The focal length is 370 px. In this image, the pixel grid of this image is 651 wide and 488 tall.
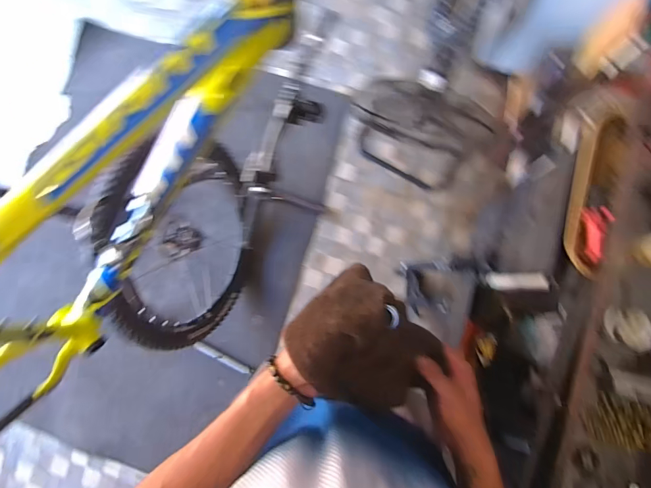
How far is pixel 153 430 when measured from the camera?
60.15 inches

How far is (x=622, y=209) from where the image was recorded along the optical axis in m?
0.682

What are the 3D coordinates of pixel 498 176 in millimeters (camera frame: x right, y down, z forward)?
(705, -274, 1521)

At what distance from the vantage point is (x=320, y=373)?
1.263 feet

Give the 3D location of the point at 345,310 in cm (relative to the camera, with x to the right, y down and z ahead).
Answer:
(2.2, 7.1, 39.8)

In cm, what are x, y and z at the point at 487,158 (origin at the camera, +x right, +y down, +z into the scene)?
(66.0, -35.0, 152.3)

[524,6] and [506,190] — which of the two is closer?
[524,6]

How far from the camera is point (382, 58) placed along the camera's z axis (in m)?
1.797

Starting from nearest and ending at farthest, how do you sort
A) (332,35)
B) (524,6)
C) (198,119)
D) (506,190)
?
(198,119)
(524,6)
(506,190)
(332,35)

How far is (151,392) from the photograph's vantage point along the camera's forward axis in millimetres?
1556

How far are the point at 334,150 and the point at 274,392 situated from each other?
1356 millimetres

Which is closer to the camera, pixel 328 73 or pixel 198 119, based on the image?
pixel 198 119

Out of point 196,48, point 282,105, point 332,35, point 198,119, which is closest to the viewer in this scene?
point 196,48

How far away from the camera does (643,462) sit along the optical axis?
1.934 ft

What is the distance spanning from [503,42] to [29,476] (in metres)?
2.556

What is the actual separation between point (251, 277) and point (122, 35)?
1.354 meters

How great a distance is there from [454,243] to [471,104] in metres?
0.569

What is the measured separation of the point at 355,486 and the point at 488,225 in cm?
124.1

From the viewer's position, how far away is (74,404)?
153.6cm

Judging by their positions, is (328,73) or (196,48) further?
(328,73)

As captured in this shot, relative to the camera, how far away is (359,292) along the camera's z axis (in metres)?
0.413

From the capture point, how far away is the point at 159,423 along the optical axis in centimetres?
153.5

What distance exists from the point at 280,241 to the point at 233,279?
23.5 cm
